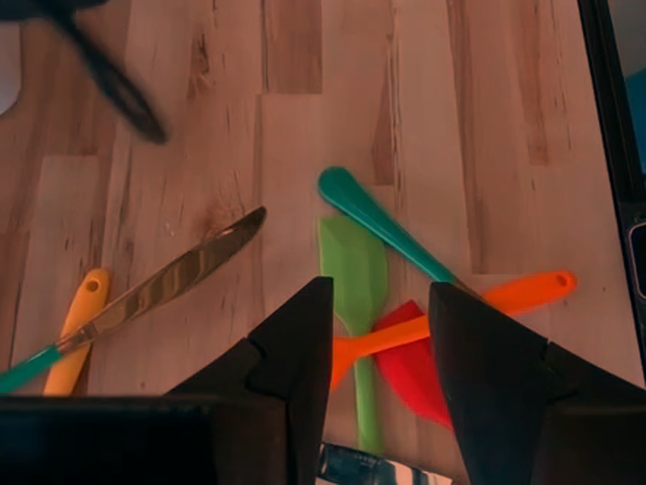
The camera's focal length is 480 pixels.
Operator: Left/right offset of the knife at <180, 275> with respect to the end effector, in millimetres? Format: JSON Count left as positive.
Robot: {"left_mm": 97}
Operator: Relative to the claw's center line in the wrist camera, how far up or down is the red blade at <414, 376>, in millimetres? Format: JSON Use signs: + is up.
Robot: {"up_mm": -111}
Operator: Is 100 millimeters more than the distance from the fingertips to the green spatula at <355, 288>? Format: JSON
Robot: {"answer": false}
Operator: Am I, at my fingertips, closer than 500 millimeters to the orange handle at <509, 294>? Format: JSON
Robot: {"answer": true}
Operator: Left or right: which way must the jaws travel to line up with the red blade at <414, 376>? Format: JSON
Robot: {"answer": "right"}
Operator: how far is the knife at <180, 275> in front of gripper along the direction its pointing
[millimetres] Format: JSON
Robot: {"answer_mm": 140}
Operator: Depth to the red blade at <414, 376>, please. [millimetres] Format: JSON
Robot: {"answer_mm": 260}
